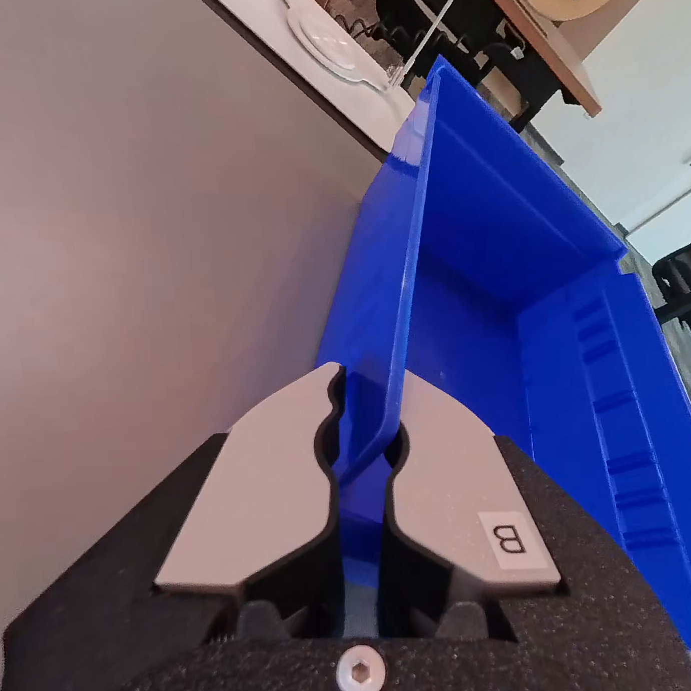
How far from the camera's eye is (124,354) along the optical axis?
0.172m

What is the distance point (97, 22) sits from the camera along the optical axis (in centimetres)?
27.2

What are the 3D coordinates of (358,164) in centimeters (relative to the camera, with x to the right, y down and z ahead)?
(1.4, -14.9, 36.6)

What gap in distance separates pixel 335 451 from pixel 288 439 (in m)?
0.017

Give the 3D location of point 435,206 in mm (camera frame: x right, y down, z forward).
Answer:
(71, -103, 322)

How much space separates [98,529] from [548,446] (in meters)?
0.271

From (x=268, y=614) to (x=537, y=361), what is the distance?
323 millimetres

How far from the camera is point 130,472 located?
0.148m

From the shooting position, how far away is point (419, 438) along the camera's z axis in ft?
0.300

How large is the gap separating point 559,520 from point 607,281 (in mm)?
312

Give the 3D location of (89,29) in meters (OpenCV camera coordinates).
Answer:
(-0.143, -0.176, 0.265)

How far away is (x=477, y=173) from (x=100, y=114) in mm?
231

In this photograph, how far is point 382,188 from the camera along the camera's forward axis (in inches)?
9.93

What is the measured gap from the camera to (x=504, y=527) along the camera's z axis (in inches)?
2.68

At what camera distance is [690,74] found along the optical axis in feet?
11.513

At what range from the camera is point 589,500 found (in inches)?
9.17

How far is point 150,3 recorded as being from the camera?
0.313 m
